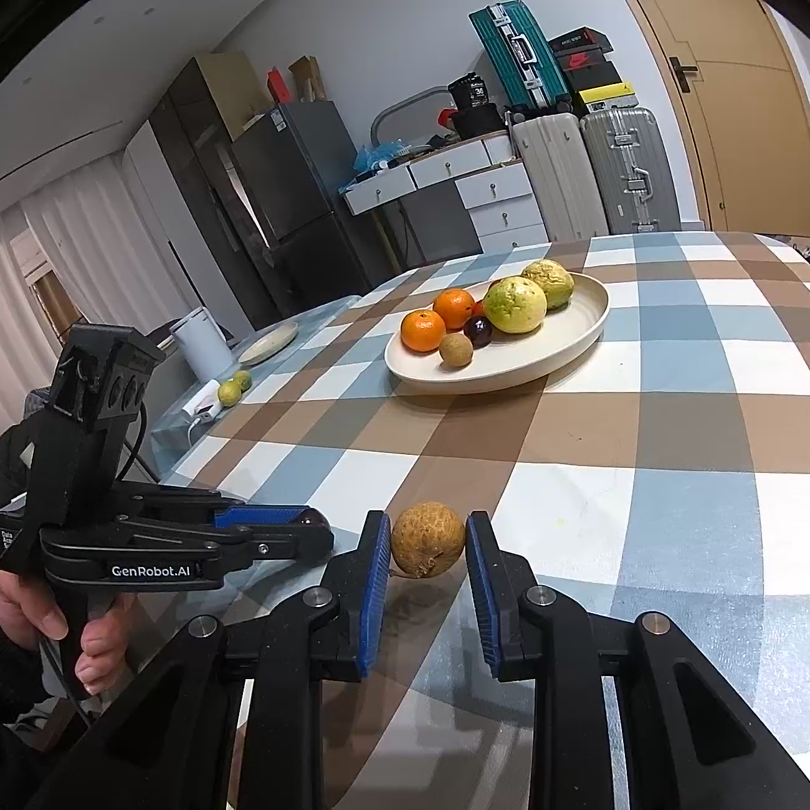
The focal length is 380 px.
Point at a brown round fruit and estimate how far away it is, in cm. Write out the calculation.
Location: (427, 535)
Endpoints: (428, 501), (428, 577)
Span in pixels = 577 - 501 = 76 px
Real span: about 2.5 cm
Depth = focal length * real span / span in pixels = 380 * 2.5 / 76 = 12.5 cm
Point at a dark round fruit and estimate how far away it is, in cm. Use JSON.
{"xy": [478, 330], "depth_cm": 31.3}
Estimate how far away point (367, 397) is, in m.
0.341
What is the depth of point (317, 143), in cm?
168.9
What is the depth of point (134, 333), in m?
0.133
